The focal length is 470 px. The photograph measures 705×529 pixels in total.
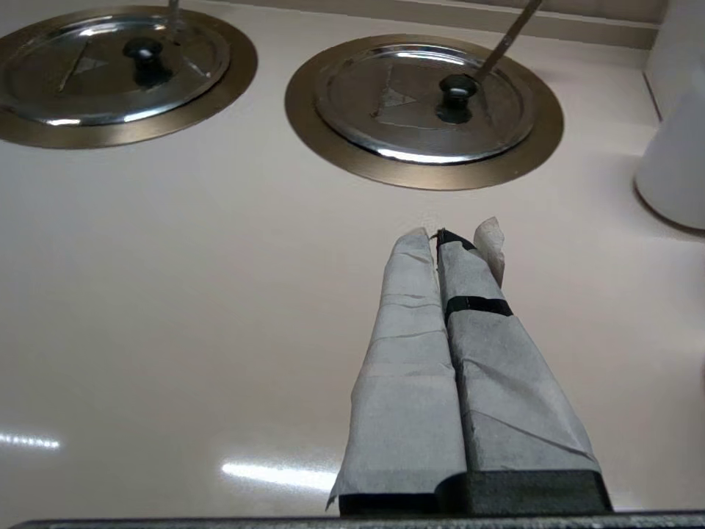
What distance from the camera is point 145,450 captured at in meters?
0.303

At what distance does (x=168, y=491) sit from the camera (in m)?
0.287

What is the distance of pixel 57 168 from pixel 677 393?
55.7 cm

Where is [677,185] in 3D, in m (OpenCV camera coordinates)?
(0.289, -0.070, 0.394)

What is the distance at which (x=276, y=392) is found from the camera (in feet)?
1.061

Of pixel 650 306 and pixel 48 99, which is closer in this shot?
pixel 650 306

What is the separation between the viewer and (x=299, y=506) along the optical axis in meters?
0.276

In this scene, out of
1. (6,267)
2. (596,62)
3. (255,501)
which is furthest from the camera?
(596,62)

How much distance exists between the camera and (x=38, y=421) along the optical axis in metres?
0.317

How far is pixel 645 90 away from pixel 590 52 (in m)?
0.101

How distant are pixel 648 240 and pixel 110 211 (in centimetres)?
47.6

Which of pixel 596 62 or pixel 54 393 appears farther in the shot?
pixel 596 62

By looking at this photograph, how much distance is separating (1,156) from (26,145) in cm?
2.2

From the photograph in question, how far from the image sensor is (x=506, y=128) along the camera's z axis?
1.632ft

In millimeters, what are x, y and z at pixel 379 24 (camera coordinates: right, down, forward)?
(39, -329, 647)

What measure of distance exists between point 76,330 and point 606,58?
67.3 cm

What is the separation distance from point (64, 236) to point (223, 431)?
0.228 metres

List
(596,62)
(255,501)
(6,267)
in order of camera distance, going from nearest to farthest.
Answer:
(255,501) → (6,267) → (596,62)

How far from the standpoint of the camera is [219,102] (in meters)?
0.533

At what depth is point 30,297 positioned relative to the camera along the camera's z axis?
1.234 feet

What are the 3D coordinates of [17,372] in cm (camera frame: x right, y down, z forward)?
(-22.3, 7.3, 33.8)

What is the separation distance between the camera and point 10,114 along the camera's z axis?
1.686 ft

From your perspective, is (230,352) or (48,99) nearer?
(230,352)
